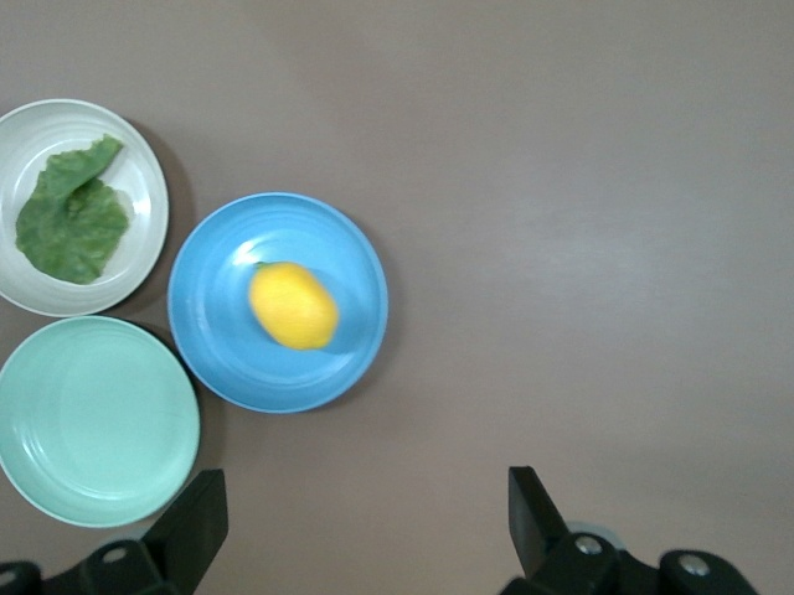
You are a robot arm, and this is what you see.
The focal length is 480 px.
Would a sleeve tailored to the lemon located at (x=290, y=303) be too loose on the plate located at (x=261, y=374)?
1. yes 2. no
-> 2.
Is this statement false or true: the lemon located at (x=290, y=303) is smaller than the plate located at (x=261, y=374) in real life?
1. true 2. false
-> 1.
